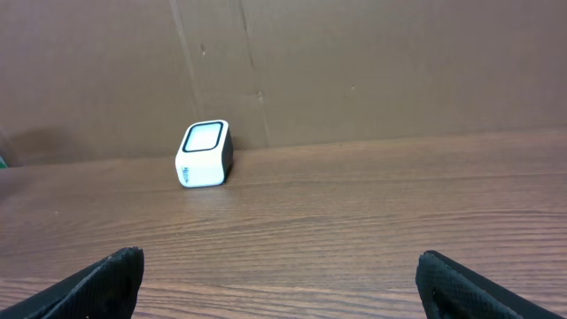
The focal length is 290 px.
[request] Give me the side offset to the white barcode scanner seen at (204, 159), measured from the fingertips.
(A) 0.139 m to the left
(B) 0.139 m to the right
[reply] A
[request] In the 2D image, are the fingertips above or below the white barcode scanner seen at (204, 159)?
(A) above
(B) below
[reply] B
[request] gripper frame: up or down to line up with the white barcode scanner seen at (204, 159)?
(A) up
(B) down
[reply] B
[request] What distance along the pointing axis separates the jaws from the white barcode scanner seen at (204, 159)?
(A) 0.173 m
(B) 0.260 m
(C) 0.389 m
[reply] C
